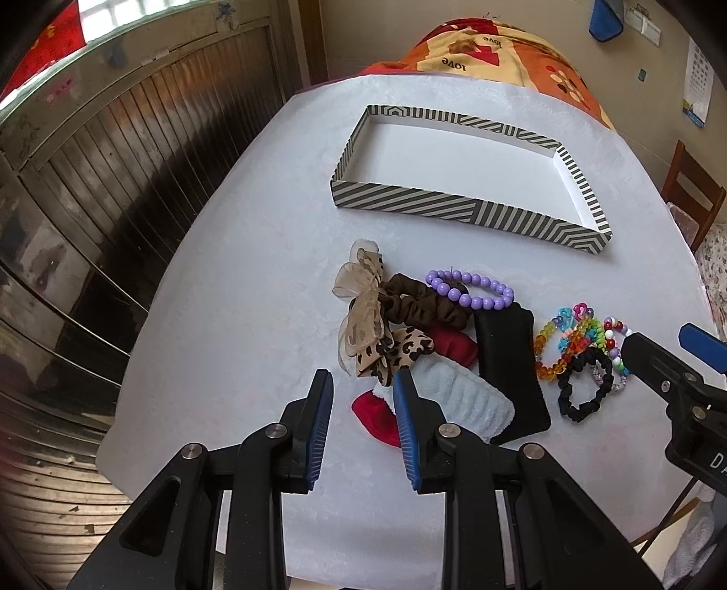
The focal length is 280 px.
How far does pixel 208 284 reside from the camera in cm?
25.2

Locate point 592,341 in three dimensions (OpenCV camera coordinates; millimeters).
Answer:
(216, 41, 198)

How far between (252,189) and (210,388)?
0.814 feet

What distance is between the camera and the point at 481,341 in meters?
0.194

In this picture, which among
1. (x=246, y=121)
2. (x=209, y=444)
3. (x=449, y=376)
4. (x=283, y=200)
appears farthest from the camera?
(x=246, y=121)

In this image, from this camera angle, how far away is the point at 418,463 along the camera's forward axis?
66 mm

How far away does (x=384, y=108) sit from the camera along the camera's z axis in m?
0.379

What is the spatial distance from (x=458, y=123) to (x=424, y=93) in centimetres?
10.7

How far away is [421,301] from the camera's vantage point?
20.2 cm

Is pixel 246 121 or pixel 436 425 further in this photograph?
pixel 246 121

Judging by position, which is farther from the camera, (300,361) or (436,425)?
(300,361)

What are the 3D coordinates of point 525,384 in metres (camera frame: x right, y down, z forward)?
(0.116, 0.063, 0.170)

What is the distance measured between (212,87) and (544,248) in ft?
1.937

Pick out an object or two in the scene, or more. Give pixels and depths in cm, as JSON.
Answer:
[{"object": "leopard bow", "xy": [391, 353], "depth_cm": 16.4}, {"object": "brown scrunchie", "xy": [421, 306], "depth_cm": 19.8}]

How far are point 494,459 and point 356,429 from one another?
0.442ft

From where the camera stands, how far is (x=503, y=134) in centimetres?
36.2

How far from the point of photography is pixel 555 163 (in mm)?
352

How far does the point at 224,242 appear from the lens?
280 millimetres
